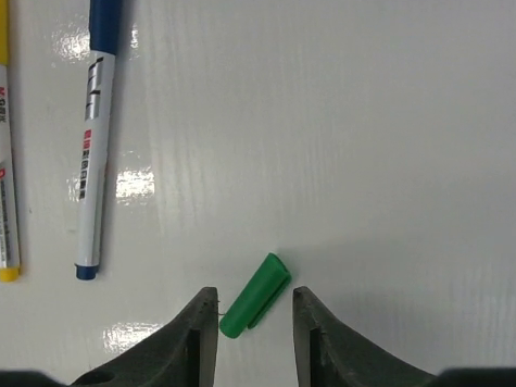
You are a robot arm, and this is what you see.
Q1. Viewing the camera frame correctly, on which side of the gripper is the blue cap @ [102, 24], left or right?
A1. Left.

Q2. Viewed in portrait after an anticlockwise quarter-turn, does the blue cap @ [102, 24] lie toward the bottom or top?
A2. Bottom.

